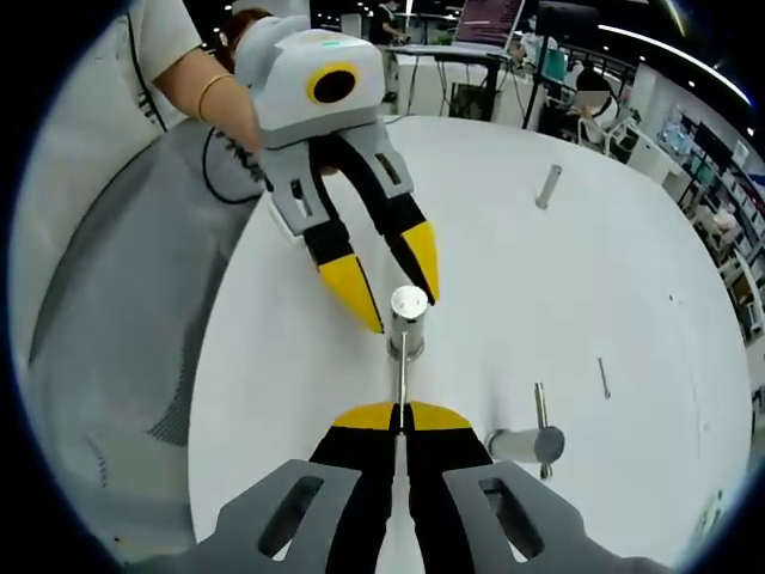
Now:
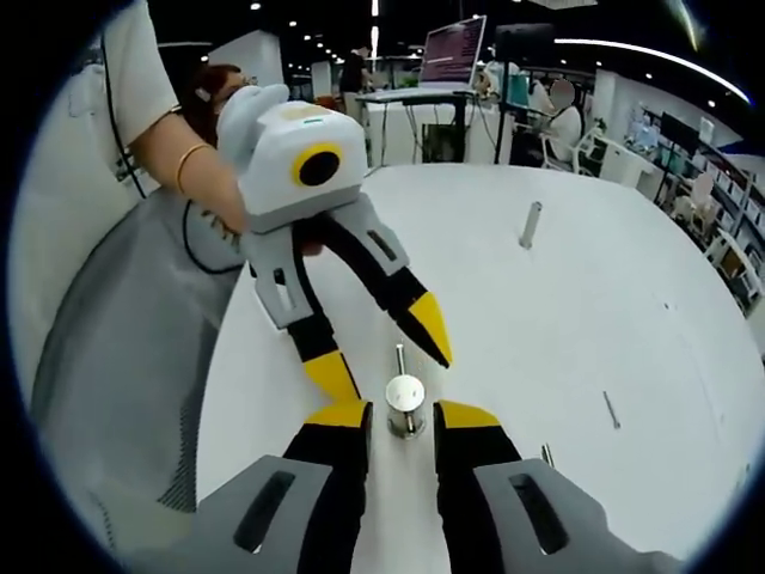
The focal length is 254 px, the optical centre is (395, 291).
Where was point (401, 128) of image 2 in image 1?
[430, 83]
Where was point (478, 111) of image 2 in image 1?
[511, 78]
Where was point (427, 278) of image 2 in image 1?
[440, 219]
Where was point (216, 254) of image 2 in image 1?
[234, 185]
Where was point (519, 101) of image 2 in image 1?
[554, 75]
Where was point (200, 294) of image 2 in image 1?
[214, 224]
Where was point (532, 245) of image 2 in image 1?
[547, 207]
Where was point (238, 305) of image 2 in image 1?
[251, 230]
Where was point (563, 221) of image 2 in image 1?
[581, 193]
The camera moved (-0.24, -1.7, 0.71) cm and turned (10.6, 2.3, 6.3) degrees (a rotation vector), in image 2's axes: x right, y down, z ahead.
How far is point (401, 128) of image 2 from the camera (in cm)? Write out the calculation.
Match in image 1: (430, 83)
Lens distortion: too large to triangulate
Depth: about 164.4 cm
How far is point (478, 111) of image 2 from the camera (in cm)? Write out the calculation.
Match in image 1: (511, 78)
Lens distortion: too large to triangulate
Depth: about 150.5 cm
